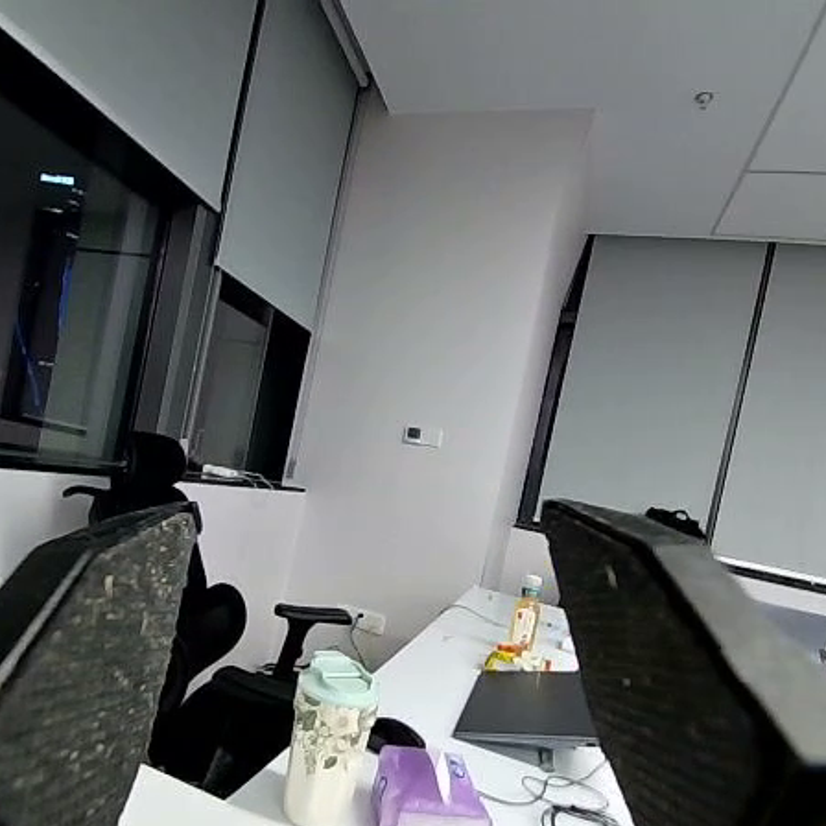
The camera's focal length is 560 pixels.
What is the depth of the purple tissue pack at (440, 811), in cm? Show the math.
True span ~ 11.3 cm
Edge pixels: (373, 802), (490, 819)
Span in pixels = sqrt((490 - 373)**2 + (819 - 802)**2) = 118 px
Depth = focal length * true span / span in pixels = 560 * 11.3 / 118 = 53.6 cm
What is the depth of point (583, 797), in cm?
73.0
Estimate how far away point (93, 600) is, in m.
0.066
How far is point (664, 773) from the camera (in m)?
0.064
